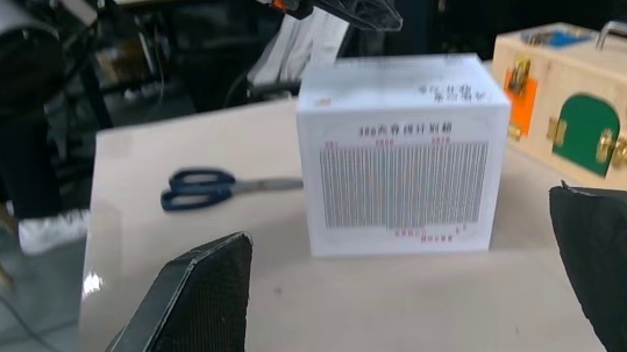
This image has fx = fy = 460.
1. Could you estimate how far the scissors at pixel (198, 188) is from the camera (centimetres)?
49.4cm
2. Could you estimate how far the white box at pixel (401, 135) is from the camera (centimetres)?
35.5cm
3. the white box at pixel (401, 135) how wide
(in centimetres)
16.1cm
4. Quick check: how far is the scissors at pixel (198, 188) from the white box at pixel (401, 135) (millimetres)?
250mm
